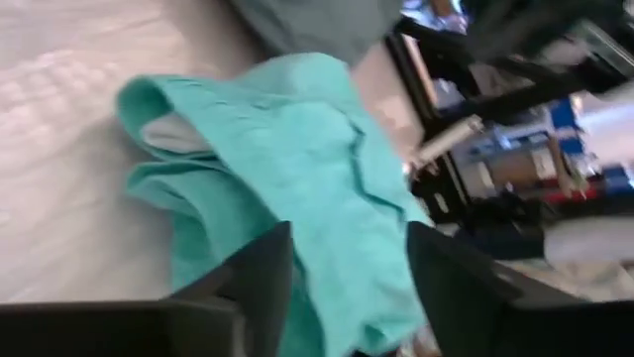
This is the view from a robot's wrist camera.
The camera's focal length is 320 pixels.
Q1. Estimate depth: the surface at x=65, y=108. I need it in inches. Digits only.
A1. 7.2

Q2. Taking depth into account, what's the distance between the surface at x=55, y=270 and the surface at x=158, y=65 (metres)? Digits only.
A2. 0.149

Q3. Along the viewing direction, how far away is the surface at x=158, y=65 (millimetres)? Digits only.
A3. 233

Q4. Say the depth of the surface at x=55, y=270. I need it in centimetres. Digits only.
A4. 16.3

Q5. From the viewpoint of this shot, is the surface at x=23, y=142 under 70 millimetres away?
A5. No.

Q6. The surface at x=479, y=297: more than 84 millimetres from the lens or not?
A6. No.

